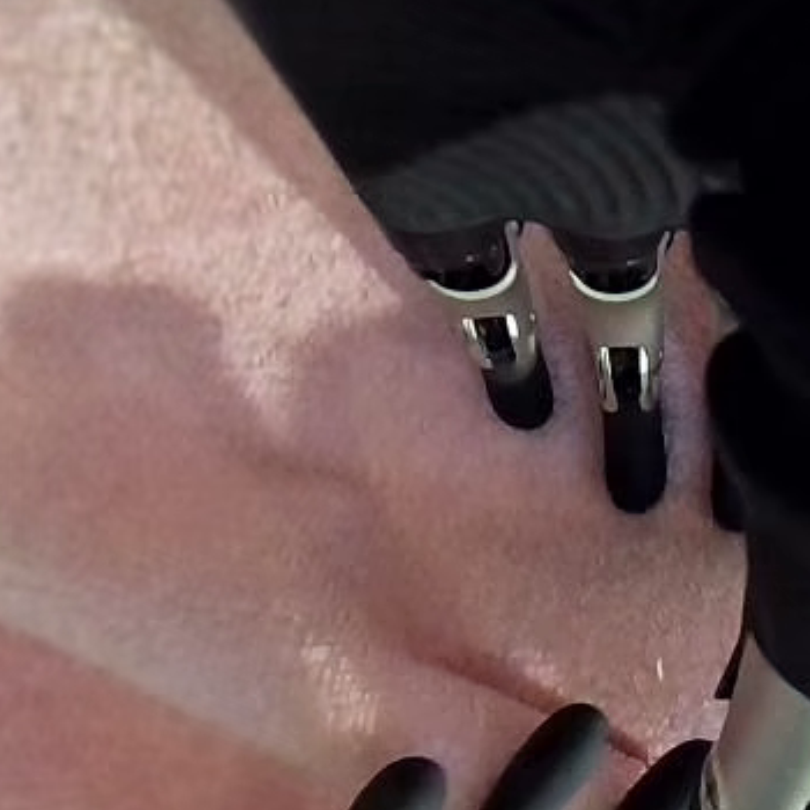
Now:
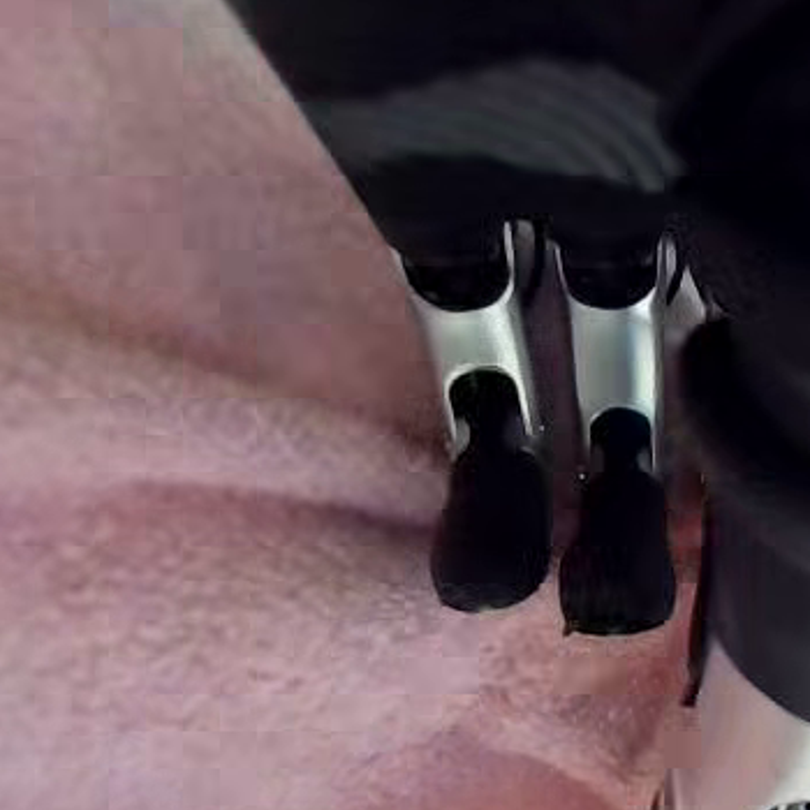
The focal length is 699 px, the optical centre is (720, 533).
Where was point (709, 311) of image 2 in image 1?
on the gripper
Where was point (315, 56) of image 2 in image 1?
on the gripper
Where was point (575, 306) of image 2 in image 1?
on the gripper
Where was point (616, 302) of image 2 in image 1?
on the gripper
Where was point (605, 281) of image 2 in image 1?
on the gripper
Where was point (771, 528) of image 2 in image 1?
on the gripper
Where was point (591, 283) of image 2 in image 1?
on the gripper
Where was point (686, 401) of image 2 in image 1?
on the gripper
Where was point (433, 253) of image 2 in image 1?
on the gripper
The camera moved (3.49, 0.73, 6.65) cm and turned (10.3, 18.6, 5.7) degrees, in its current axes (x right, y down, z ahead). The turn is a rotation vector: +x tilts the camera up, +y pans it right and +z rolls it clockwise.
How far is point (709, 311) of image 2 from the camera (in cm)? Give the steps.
Match in image 1: it moves with the camera, so can't triangulate
Estimated depth ≈ 10.3 cm
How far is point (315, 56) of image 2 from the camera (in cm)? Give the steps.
Match in image 1: it moves with the camera, so can't triangulate
Estimated depth ≈ 6.3 cm
